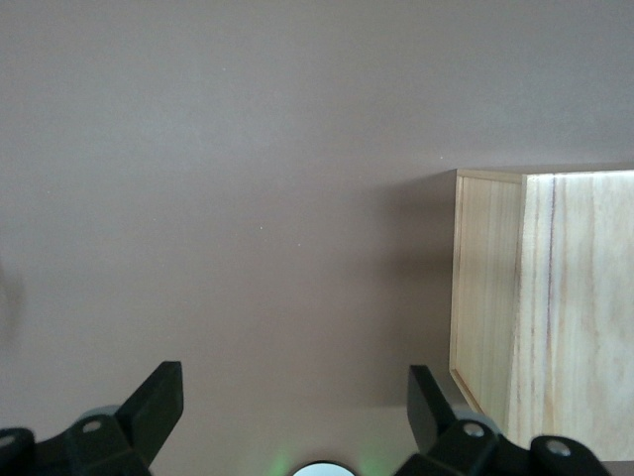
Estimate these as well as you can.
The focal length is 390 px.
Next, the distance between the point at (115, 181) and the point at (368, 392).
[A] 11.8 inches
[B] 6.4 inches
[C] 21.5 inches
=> C
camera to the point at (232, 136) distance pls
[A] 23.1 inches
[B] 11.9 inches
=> A
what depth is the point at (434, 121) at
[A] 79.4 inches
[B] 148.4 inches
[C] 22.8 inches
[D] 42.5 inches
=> C
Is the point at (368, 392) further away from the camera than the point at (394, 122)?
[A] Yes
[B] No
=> A
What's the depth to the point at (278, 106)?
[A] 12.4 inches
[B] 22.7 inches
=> B
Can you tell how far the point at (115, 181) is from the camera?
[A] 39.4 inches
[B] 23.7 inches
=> B
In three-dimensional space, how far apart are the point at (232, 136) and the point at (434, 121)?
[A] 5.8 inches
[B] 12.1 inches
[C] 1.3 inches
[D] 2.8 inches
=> B
